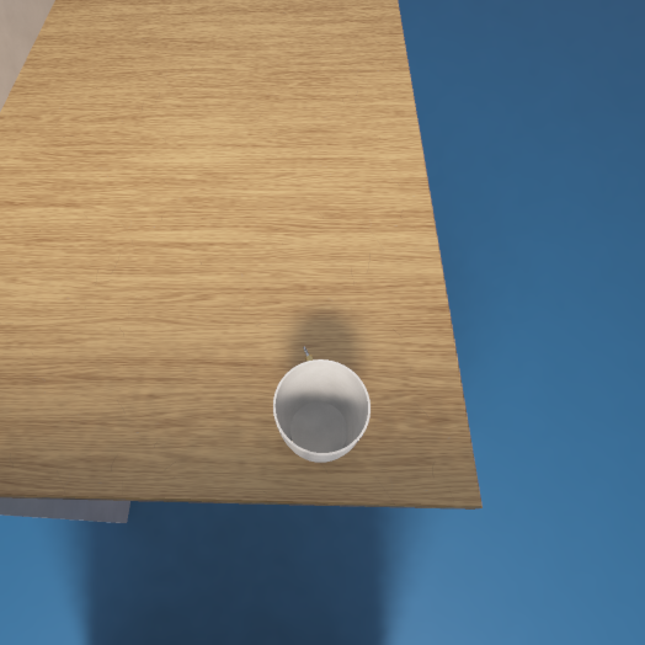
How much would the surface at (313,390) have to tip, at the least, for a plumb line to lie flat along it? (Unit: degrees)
Approximately 9°.
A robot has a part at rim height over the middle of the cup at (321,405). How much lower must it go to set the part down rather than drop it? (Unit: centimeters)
Approximately 10.0 cm.
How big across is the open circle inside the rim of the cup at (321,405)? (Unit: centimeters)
Approximately 8.2 cm.
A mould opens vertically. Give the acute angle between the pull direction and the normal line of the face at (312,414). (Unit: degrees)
Approximately 0°.
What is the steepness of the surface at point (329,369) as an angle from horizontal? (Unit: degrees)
Approximately 88°.
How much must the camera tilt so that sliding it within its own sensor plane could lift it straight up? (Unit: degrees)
Approximately 64°.
